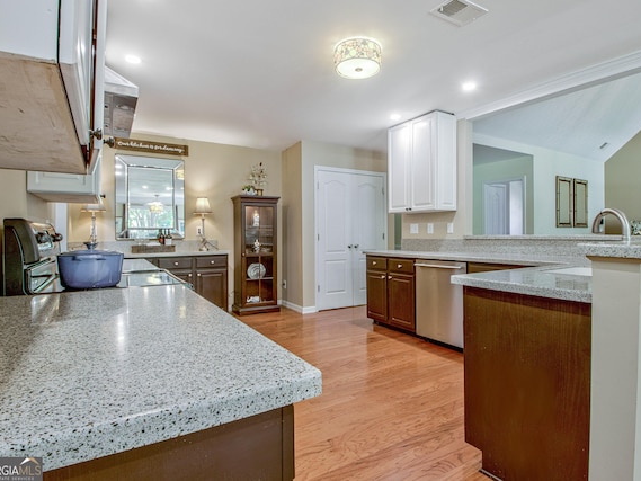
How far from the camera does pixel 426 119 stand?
3.69 meters

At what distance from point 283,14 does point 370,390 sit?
243 centimetres

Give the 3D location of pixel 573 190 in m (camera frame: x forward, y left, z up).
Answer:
(5.76, -4.24, 0.83)

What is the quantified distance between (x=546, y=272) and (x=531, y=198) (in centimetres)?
412

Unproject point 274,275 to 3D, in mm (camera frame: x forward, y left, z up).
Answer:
(4948, 640, -488)

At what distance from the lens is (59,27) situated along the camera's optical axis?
0.44m

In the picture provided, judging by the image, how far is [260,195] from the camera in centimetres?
488

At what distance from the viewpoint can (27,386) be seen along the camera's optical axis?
51 centimetres

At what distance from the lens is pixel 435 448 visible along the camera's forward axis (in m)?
1.73

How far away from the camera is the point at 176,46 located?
2446 millimetres

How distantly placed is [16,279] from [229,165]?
154 inches

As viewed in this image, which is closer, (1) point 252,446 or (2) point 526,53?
(1) point 252,446

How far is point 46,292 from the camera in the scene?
4.59 ft

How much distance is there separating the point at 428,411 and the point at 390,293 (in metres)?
1.79

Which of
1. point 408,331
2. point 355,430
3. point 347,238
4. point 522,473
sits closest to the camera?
point 522,473

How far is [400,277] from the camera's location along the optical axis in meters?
3.68

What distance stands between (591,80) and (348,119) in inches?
87.0

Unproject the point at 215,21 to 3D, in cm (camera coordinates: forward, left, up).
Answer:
(217, 63, 133)

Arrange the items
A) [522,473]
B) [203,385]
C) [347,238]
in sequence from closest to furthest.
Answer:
1. [203,385]
2. [522,473]
3. [347,238]

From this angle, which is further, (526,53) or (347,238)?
(347,238)

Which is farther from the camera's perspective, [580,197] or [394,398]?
[580,197]

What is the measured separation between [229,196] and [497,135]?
3.80 metres

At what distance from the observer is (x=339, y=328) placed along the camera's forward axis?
13.2 ft
